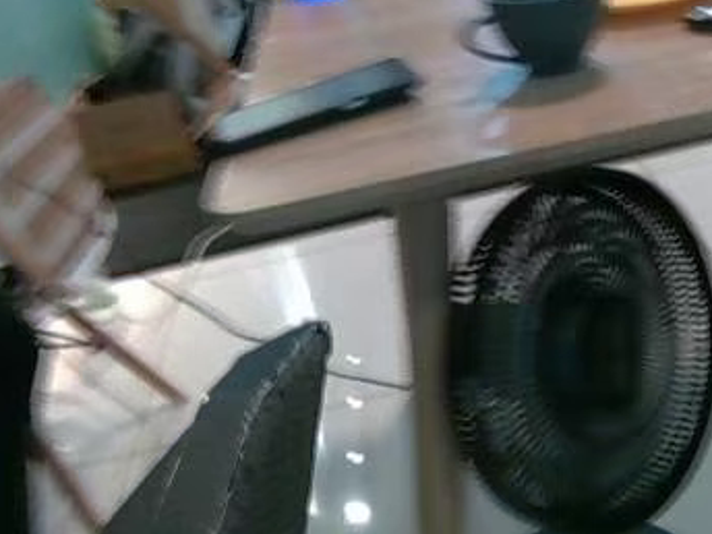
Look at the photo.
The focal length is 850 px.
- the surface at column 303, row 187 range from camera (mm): 546
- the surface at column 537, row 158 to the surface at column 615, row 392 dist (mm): 294
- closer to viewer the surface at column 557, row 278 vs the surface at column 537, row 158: surface at column 537, row 158
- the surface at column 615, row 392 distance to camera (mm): 716
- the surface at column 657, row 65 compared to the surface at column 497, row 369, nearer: surface at column 657, row 65
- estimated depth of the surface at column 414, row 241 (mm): 663
